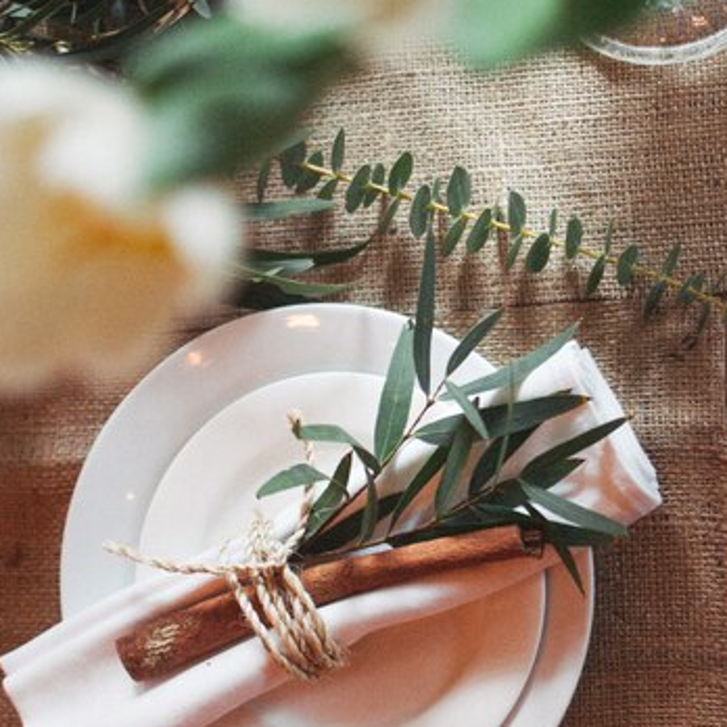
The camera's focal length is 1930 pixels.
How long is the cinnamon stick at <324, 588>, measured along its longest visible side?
~20.3cm
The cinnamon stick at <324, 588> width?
~1.9cm
